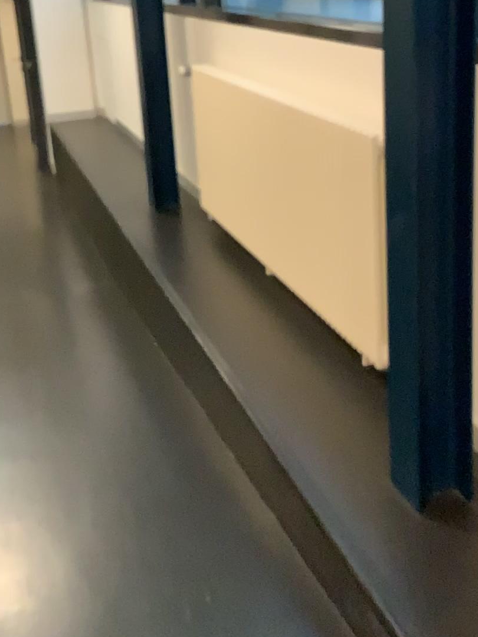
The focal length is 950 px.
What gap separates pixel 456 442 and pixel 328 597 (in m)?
0.50

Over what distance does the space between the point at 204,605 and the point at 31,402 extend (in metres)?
1.69

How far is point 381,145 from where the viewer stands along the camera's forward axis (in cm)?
224

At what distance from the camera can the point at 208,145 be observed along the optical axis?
4618 millimetres

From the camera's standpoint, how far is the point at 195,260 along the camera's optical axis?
4.39 meters

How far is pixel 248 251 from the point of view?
171 inches

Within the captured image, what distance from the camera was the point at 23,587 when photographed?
8.65 feet

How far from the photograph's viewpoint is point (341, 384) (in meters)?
3.13

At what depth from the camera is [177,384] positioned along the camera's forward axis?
4008 mm

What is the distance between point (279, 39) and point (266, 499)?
5.97 ft

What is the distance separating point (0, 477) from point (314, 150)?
1539 mm

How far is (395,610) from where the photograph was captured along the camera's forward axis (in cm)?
212

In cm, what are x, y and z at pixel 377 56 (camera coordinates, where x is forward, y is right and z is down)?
(277, 41, -77)

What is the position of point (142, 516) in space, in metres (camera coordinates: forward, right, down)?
(2.95, -0.29, 0.60)

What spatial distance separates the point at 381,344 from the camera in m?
2.70

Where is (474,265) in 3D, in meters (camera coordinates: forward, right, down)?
(2.45, 0.61, -0.14)
